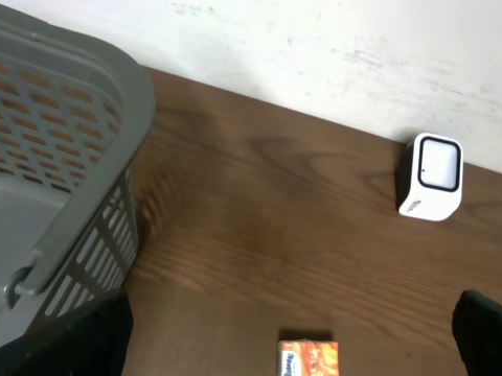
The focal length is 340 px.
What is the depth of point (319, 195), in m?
0.553
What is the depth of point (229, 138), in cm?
57.0
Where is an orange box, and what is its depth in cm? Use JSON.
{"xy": [310, 358], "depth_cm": 40.3}
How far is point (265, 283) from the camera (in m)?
0.466
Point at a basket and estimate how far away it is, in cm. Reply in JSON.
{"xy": [44, 261], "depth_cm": 17.8}
